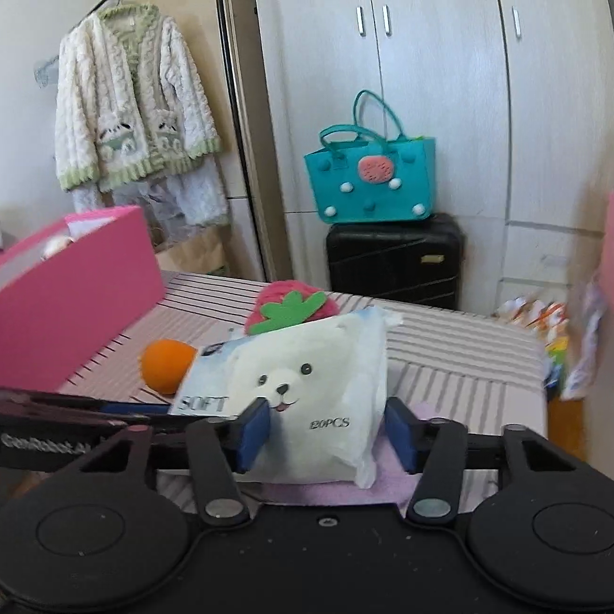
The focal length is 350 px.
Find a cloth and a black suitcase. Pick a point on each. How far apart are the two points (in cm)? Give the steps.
Cloth: at (133, 114), depth ≈ 80.4 cm
Black suitcase: at (396, 260), depth ≈ 83.5 cm
Difference across the image ≈ 89.8 cm
Depth difference = 83.5 - 80.4 = 3.1 cm
Total distance = √(difference across the image² + depth difference²) = √(89.8² + 3.1²) = 89.9 cm
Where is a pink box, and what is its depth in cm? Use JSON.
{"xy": [37, 318], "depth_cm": 22.4}
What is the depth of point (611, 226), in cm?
60.7
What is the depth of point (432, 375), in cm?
23.1
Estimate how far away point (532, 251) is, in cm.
90.2
